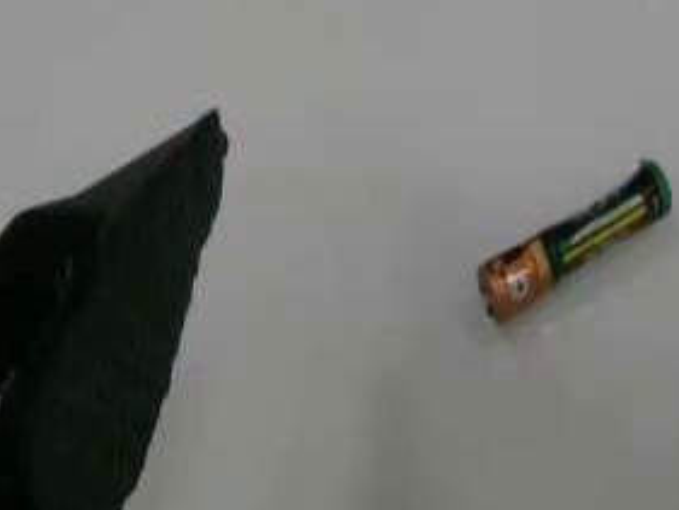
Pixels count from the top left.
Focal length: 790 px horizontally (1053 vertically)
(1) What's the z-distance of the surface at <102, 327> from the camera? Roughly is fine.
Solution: Roughly 9 cm
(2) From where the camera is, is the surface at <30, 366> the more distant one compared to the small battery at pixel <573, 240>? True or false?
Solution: False
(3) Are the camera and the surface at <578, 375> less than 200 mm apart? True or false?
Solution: True
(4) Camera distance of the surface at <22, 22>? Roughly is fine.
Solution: Roughly 23 cm
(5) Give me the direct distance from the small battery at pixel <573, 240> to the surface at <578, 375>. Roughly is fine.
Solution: Roughly 2 cm
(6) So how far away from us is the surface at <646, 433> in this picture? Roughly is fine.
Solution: Roughly 13 cm
